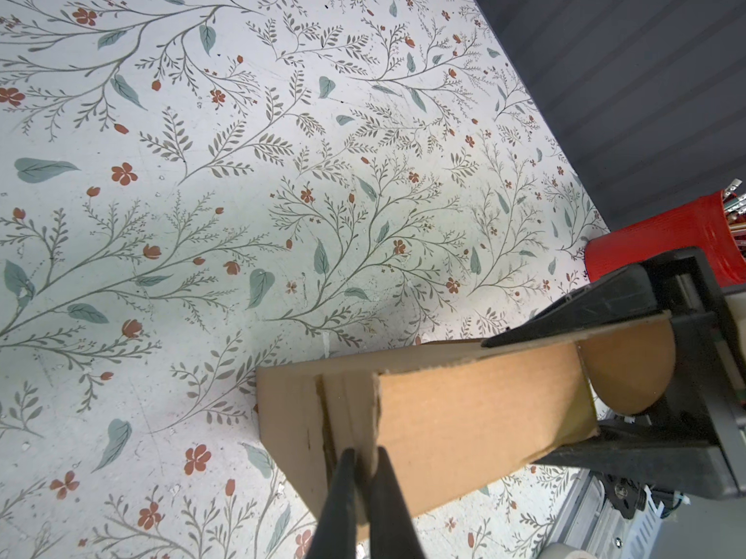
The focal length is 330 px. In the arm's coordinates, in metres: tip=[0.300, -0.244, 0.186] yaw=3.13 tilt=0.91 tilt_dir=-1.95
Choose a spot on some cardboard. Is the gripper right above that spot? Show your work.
Cardboard: at (467, 410)
Going straight down, the gripper lands at: (324, 457)
Gap right in the picture ≈ 0.056 m
Gap up in the picture ≈ 0.015 m
Picture right, in the arm's axes = (cos(yaw), sin(yaw)) = (cos(3.13), sin(3.13)) = (-1.000, 0.012)
Picture up, in the arm's axes = (-sin(yaw), cos(yaw)) = (-0.012, -1.000)
Move = gap right × picture right + gap up × picture up = 0.056 × (-1.000, 0.012) + 0.015 × (-0.012, -1.000) = (-0.056, -0.014) m
Target = tip + move = (0.300, -0.244) + (-0.056, -0.014) = (0.244, -0.258) m
Length of the move = √((-0.056)² + (-0.014)²) = 0.058 m
Lined up (within 0.02 m)? 0.058 ≥ 0.02, so no
